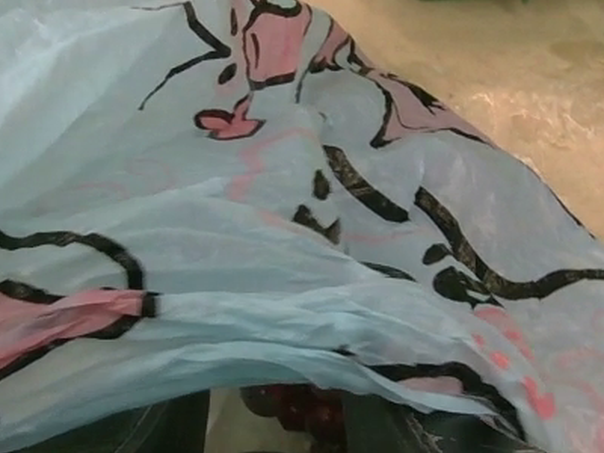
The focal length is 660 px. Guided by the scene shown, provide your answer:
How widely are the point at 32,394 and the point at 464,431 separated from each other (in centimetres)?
6.6

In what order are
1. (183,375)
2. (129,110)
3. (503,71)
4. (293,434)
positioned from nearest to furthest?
1. (183,375)
2. (129,110)
3. (293,434)
4. (503,71)

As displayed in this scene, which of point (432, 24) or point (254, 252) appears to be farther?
point (432, 24)

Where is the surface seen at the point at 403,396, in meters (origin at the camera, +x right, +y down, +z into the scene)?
(0.016, 0.026, 0.101)

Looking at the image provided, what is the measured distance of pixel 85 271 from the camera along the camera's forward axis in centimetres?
11.5

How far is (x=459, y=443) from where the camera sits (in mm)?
81

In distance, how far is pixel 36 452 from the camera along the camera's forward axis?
0.251ft

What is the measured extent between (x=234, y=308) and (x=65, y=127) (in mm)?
51

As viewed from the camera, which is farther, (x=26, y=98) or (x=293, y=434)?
(x=293, y=434)

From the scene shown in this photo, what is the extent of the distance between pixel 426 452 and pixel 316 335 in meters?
0.040

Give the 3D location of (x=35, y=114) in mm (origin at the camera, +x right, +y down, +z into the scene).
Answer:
(-51, -21, 123)

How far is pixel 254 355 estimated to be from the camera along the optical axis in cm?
11.0

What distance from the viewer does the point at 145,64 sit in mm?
139

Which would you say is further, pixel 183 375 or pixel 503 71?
pixel 503 71

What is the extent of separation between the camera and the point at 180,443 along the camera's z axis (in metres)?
0.093

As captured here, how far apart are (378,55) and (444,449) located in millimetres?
235

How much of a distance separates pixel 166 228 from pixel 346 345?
39 mm

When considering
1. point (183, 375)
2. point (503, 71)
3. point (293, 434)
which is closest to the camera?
point (183, 375)

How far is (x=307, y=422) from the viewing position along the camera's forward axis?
0.767 feet

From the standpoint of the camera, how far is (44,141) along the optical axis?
0.125 meters

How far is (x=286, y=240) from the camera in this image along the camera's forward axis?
0.408ft

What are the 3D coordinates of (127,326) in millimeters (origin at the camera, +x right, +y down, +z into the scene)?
(-29, 17, 109)

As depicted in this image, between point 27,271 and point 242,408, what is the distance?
0.154 metres
